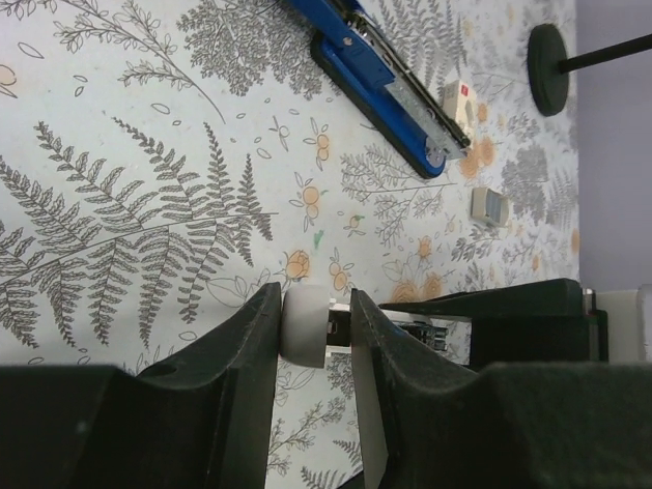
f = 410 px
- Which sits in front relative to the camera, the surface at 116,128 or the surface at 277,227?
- the surface at 116,128
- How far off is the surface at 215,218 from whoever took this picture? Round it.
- 21cm
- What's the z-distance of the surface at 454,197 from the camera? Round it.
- 38cm
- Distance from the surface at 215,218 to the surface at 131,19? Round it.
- 10cm
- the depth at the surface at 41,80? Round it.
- 15cm
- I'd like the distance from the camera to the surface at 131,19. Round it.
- 18cm
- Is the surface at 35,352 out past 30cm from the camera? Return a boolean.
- false
